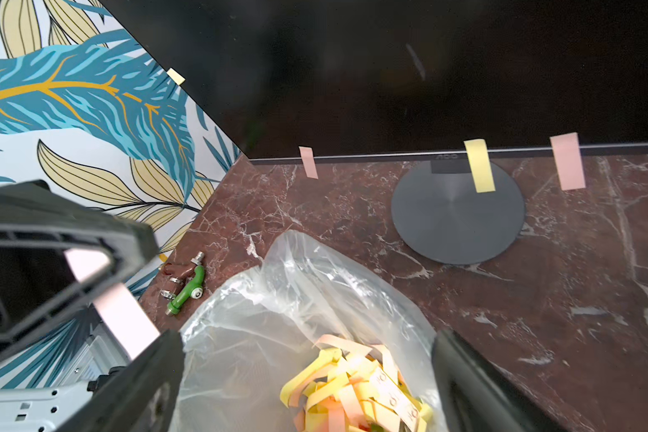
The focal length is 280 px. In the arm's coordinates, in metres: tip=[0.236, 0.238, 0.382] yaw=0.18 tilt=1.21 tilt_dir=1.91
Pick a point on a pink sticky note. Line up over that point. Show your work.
Pink sticky note: at (125, 319)
Spot straight below the gripper: (416, 414)
Gap right in the image ≈ -0.092 m
Gap up in the image ≈ 0.016 m
Image right, in the arm's axes = (cos(yaw), sin(yaw)) = (cos(0.18), sin(0.18)) = (0.984, 0.179)
Image up, in the arm's axes = (-sin(yaw), cos(yaw)) = (-0.179, 0.984)
Move = gap right * image right + gap up * image up = -0.092 * (0.984, 0.179) + 0.016 * (-0.179, 0.984) = (-0.093, -0.001) m
Goal = tip + move = (0.236, 0.238) + (-0.093, -0.001) = (0.143, 0.237) m
Length of the move = sqrt((-0.093)^2 + (-0.001)^2) = 0.093 m
Already lined up (within 0.02 m)? 0.093 >= 0.02, so no
